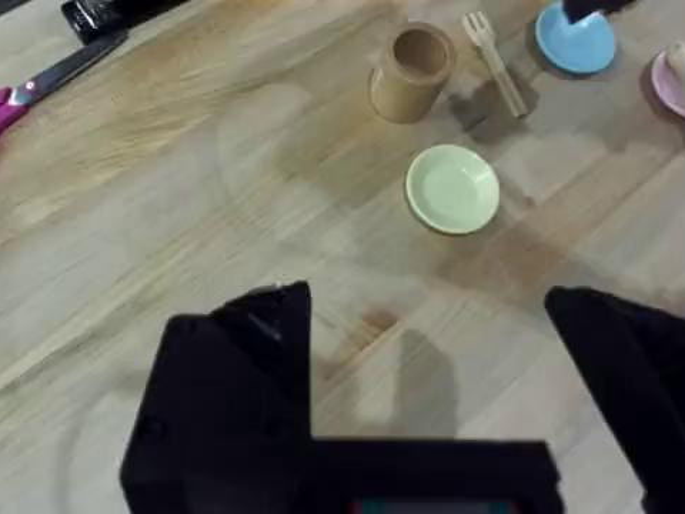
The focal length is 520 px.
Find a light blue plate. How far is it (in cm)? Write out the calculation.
Location: (575, 44)
Edge pixels: (535, 30), (616, 50)
Apparent span = √((616 - 535)² + (50 - 30)²) = 83 px
Real span ≈ 7.9 cm
Distance from the camera = focal length · real span / apparent span = 520 · 7.9 / 83 = 49.5 cm
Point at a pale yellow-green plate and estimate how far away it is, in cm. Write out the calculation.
Location: (451, 179)
Edge pixels: (406, 189), (498, 189)
Apparent span = 498 - 406 = 92 px
Real span ≈ 7.9 cm
Distance from the camera = focal length · real span / apparent span = 520 · 7.9 / 92 = 44.7 cm
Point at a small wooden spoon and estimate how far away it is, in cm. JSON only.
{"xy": [680, 54], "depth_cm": 49.0}
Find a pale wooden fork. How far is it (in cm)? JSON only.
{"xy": [477, 23], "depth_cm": 48.7}
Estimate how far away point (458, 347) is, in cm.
40.4
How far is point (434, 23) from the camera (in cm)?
48.7
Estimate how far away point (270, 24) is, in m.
0.466
